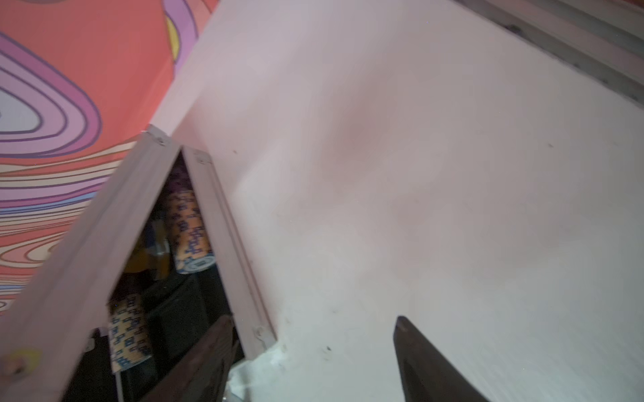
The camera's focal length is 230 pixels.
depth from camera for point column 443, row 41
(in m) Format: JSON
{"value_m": 0.165}
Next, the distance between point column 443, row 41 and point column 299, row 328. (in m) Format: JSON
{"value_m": 0.229}
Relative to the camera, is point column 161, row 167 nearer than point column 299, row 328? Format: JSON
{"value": false}
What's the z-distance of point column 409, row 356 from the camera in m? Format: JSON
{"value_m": 0.085}
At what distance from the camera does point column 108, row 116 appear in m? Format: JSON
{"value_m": 0.339}
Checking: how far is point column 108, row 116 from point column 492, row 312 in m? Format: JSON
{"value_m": 0.514}
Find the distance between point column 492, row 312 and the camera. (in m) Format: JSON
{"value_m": 0.132}
